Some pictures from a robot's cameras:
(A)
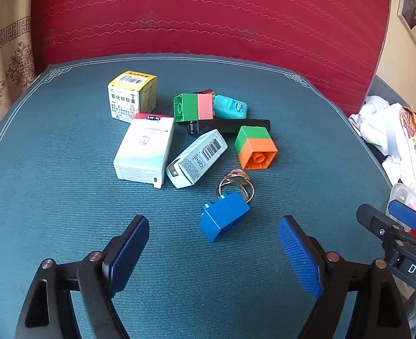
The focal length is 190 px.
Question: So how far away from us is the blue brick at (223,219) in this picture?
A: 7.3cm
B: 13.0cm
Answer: B

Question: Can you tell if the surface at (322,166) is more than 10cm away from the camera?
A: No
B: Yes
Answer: B

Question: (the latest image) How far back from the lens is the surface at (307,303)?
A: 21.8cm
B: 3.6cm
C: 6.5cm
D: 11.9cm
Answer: D

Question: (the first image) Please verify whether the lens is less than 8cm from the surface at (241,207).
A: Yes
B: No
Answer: B

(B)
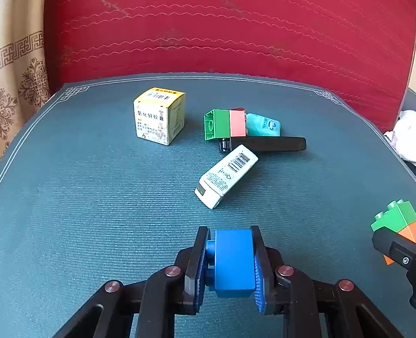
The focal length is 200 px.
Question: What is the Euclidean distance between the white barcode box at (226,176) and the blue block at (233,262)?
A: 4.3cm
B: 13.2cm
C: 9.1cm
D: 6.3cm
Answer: C

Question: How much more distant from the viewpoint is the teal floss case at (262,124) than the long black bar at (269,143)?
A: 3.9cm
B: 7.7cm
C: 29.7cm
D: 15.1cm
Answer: A

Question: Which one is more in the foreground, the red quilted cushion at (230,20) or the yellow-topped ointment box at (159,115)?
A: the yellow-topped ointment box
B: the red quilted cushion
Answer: A

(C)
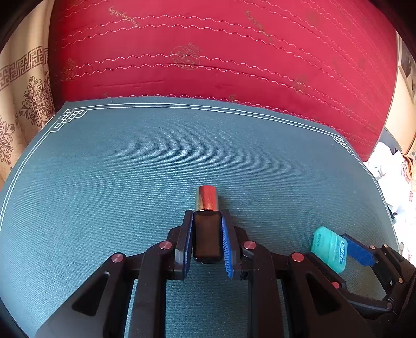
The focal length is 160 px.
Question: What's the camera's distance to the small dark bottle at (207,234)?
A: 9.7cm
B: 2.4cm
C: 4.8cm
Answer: A

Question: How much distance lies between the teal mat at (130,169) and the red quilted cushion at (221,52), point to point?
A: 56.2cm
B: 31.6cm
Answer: B

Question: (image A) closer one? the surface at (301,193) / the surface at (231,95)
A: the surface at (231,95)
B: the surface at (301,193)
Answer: B

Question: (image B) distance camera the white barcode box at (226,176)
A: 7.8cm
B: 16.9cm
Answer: B

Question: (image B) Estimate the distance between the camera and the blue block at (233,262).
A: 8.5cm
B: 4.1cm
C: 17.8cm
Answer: A

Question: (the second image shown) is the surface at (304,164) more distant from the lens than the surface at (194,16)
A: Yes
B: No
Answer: B

